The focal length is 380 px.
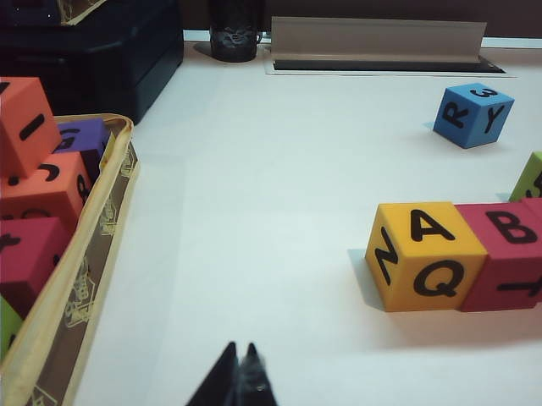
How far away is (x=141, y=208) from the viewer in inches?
12.62

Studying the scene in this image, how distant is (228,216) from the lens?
12.43 inches

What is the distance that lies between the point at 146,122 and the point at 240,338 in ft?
0.99

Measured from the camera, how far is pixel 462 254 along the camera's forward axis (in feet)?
0.72

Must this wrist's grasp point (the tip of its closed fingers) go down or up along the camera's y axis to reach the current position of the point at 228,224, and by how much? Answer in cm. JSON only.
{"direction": "up", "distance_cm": 2.1}

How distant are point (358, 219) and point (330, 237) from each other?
0.113ft

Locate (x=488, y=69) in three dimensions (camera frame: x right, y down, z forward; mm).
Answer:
(342, -220, 631)

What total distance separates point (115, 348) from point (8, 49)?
31.0 cm

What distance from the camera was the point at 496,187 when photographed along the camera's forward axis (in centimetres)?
36.5

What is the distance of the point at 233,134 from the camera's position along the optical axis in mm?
427

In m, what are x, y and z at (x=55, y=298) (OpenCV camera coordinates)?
(-0.108, 0.046, 0.187)

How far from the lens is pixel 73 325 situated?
0.21 meters

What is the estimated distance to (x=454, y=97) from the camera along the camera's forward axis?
417mm

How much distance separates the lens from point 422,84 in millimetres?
568

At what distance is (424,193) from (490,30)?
52.6cm

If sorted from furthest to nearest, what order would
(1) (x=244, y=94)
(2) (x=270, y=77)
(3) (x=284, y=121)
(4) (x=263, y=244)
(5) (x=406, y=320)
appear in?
1. (2) (x=270, y=77)
2. (1) (x=244, y=94)
3. (3) (x=284, y=121)
4. (4) (x=263, y=244)
5. (5) (x=406, y=320)

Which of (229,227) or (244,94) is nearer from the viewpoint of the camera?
(229,227)

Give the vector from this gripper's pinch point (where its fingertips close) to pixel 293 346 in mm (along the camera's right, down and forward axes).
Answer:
(18, 46, 132)

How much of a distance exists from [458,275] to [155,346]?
0.601 feet

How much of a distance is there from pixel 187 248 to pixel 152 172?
0.11 meters

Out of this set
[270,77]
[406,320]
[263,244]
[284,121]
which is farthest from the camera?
[270,77]

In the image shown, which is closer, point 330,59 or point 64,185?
point 64,185

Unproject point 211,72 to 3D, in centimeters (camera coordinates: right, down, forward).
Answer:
(-10.0, -19.8, 57.6)

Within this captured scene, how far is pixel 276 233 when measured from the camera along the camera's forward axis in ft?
0.99

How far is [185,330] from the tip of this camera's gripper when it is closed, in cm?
15.0

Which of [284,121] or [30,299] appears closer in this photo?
[30,299]

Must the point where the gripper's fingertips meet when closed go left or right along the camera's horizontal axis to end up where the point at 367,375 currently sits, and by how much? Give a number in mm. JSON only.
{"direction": "right", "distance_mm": 58}
